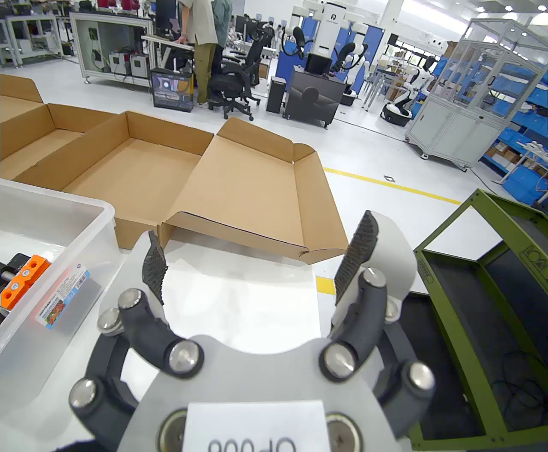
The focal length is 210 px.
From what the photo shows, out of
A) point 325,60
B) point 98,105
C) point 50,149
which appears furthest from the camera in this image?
point 325,60

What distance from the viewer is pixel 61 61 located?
317.8 centimetres

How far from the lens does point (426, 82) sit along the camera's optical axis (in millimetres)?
4263

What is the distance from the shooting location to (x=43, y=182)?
300mm

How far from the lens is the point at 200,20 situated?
2124 mm

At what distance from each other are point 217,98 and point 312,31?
1.754 metres

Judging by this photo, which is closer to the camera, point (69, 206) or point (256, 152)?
point (69, 206)

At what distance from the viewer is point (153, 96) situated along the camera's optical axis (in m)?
2.518

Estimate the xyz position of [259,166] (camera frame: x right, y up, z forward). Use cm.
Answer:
(-1.9, 12.2, 46.1)

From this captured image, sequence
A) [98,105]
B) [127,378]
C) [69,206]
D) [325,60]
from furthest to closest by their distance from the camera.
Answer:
[325,60]
[98,105]
[69,206]
[127,378]

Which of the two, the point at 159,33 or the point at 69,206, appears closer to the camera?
the point at 69,206

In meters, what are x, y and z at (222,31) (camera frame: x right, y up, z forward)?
(-0.562, 2.391, 2.419)

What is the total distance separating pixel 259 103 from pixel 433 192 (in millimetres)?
2959

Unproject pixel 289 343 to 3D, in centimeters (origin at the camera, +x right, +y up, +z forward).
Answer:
(2.8, -15.6, 25.5)

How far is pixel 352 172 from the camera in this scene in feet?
7.766

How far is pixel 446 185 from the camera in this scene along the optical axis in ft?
8.996

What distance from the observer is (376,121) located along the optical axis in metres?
4.302

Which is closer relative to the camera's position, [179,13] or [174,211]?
[174,211]

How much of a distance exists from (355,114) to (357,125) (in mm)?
854

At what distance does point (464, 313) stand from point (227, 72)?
337.7cm

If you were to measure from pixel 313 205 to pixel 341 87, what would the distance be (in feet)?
10.782

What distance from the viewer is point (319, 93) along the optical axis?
2925 millimetres

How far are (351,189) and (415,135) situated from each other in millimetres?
2533
